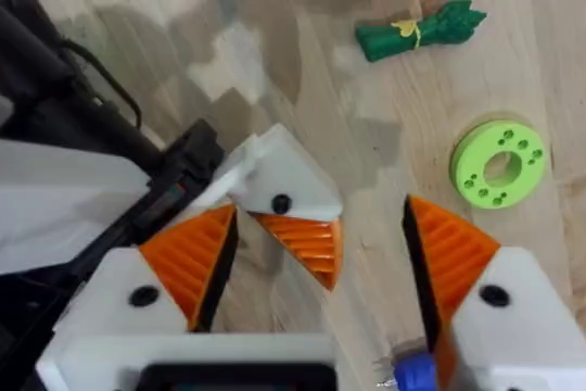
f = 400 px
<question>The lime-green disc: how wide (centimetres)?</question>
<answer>8.6 cm</answer>
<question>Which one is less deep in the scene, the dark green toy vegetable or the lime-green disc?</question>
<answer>the dark green toy vegetable</answer>
